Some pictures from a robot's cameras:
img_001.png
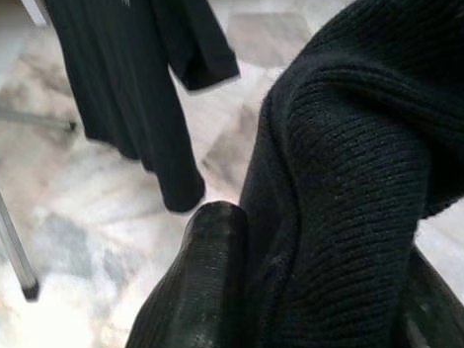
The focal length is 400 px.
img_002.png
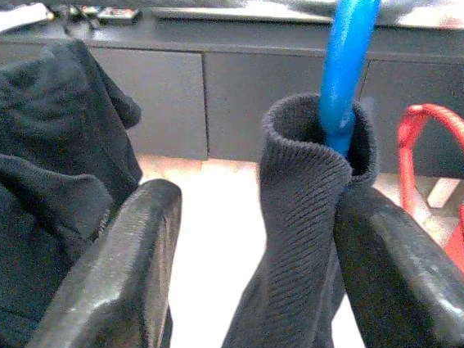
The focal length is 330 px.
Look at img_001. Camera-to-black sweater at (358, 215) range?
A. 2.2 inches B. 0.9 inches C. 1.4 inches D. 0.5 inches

A

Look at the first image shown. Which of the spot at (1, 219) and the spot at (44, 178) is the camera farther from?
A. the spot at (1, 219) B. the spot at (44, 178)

B

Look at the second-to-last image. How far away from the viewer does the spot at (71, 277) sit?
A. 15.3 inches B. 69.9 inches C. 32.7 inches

C

